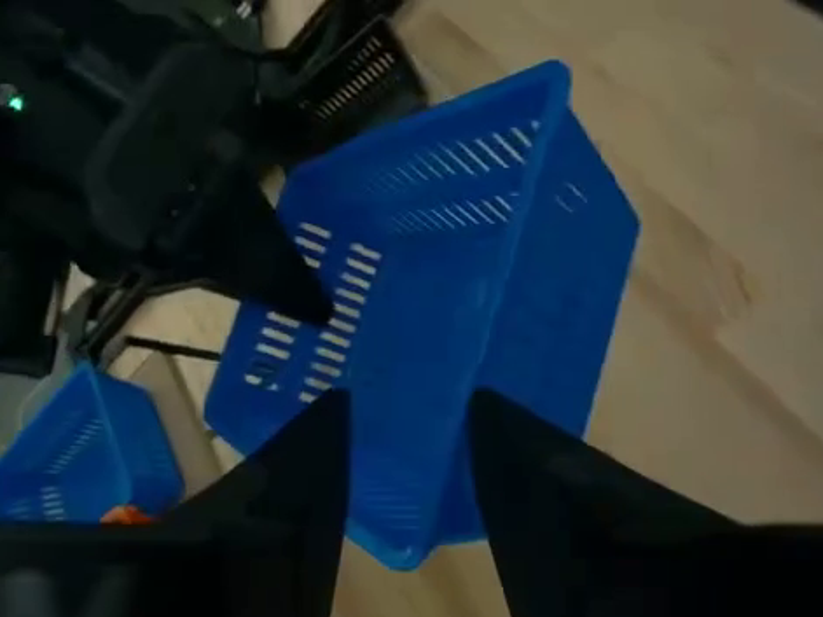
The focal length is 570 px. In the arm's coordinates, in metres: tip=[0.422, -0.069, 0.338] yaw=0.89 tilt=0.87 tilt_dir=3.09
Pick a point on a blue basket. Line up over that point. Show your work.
Blue basket: pixel (86, 464)
Spot straight below the gripper: (677, 476)
Offset right in the picture: about -0.404 m
Offset up in the picture: about 0.015 m
Picture right, in the arm's axes = (cos(yaw), sin(yaw)) = (cos(0.89), sin(0.89)) = (0.629, 0.777)
Picture up, in the arm's axes = (-sin(yaw), cos(yaw)) = (-0.777, 0.629)
Move = offset right * picture right + offset up * picture up = -0.404 * (0.629, 0.777) + 0.015 * (-0.777, 0.629) = (-0.266, -0.304) m
New position = tip + move = (0.422, -0.069) + (-0.266, -0.304) = (0.156, -0.373) m
Distance to move = sqrt((-0.266)^2 + (-0.304)^2) = 0.404 m
Lined up to begin with (within 0.02 m)? 0.404 >= 0.02, so no
